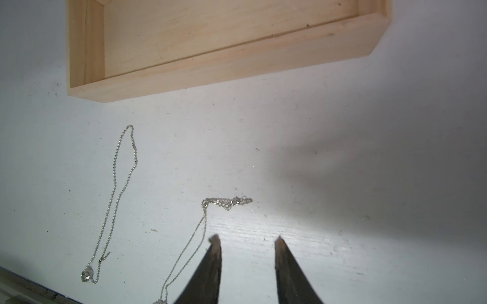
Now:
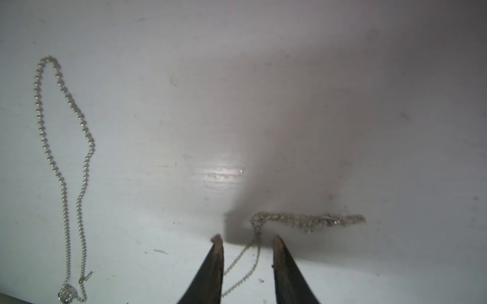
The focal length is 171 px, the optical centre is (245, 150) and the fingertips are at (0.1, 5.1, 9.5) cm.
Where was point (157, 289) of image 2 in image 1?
[146, 265]
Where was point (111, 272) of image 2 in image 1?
[121, 252]
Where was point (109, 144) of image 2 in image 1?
[143, 163]
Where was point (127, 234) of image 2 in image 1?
[139, 218]
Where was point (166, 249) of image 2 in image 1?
[157, 228]
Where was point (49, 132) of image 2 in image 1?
[118, 157]
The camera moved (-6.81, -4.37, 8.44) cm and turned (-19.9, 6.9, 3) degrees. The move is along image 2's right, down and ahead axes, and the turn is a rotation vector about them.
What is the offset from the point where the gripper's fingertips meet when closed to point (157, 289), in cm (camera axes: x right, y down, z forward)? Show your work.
Match in image 1: (146, 265)
Lens distortion: small
With the camera's turn undone = (146, 265) rotated by (19.9, -6.9, -3) degrees = (139, 202)
Shift in y = 202 - 289 = -87 px
Pixels from centre = 202 - 150 = 52 px
Depth = (focal length * move down - pixels from centre * move ahead) / shift = (171 * (-4.37) - 52 * 8.44) / (-87) = (-747.27 - 438.88) / (-87) = -1186.15 / (-87) = 13.6 cm
Right of the camera ~ -6.9 cm
Down from the camera ~ 10.3 cm
From the fingertips = (right, down, depth) - fingertips = (-6.9, 10.3, 13.6) - (0.1, 5.1, 9.5) = (-7.0, 5.2, 4.1) cm
Between the fingers? no
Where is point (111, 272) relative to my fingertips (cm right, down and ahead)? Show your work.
Match in image 1: (121, 252)
Lens distortion: small
With the camera's turn undone = (121, 252) rotated by (19.9, -6.9, -3) degrees = (111, 195)
Shift in y = 195 - 272 = -77 px
Pixels from centre = 195 - 150 = 45 px
Depth = (focal length * move down - pixels from centre * move ahead) / shift = (171 * (-4.37) - 45 * 8.44) / (-77) = (-747.27 - 379.8) / (-77) = -1127.07 / (-77) = 14.6 cm
Right of the camera ~ -11.4 cm
Down from the camera ~ 9.7 cm
From the fingertips = (right, down, depth) - fingertips = (-11.4, 9.7, 14.6) - (0.1, 5.1, 9.5) = (-11.5, 4.6, 5.1) cm
Between the fingers? no
